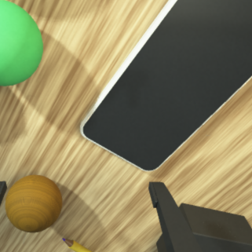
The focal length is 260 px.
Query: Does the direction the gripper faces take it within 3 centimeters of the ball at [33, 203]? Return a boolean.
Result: false
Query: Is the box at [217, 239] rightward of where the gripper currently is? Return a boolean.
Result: true
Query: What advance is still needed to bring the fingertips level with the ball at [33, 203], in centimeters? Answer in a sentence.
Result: The forward distance from the fingertips along the approach axis to the ball at [33, 203] is 2.2 centimeters.
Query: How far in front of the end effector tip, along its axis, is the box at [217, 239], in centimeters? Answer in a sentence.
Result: For the fingertips to be even with the box at [217, 239], the arm must advance 2.3 centimeters.
